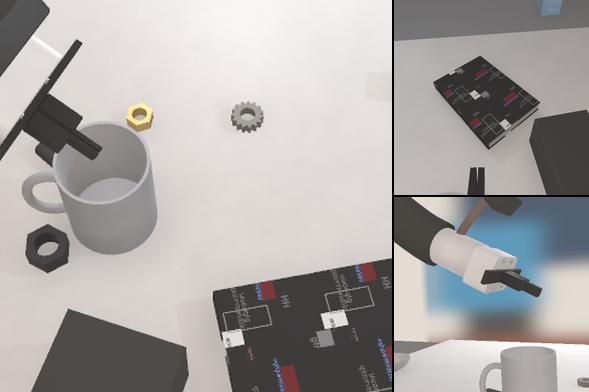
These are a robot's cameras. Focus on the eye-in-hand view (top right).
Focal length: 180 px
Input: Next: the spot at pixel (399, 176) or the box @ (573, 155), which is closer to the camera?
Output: box @ (573, 155)
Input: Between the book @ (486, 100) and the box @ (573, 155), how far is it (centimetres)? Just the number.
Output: 19.3
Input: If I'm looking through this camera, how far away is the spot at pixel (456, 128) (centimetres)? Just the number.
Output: 36.5
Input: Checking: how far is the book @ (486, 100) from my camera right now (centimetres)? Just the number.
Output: 37.6
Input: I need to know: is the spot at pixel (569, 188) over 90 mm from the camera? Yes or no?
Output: yes
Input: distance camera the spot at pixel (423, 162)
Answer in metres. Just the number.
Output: 0.327
